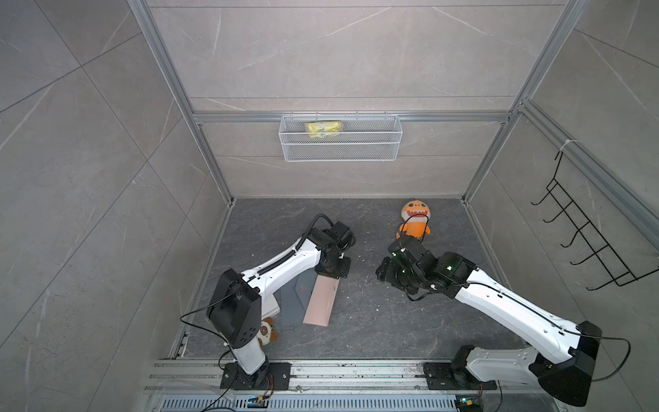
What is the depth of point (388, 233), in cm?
110.7
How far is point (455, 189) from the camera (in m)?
1.241
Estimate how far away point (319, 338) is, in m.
0.823
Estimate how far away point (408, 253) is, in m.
0.549
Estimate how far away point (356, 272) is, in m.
0.978
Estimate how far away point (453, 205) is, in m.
1.214
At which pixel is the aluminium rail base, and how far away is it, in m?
(172, 386), 0.747 m
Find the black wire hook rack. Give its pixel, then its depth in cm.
(621, 275), 59.0 cm
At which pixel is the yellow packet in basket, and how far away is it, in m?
(324, 130), 0.853 m
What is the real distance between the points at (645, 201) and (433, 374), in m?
0.669
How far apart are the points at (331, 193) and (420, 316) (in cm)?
68.9
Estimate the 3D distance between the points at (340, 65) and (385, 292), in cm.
79.8
